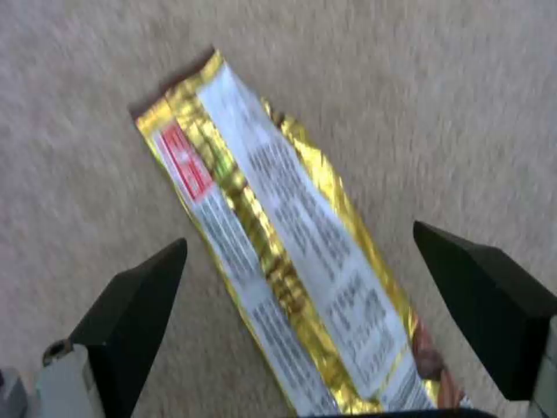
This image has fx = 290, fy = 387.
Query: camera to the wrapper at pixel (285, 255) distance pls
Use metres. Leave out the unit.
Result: 0.14
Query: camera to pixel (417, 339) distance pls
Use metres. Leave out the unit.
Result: 0.15
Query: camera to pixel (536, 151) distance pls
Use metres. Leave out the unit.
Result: 0.18
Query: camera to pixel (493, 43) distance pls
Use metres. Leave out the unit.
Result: 0.19
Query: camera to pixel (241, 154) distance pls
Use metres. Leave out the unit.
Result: 0.15
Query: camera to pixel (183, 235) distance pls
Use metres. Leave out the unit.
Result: 0.14
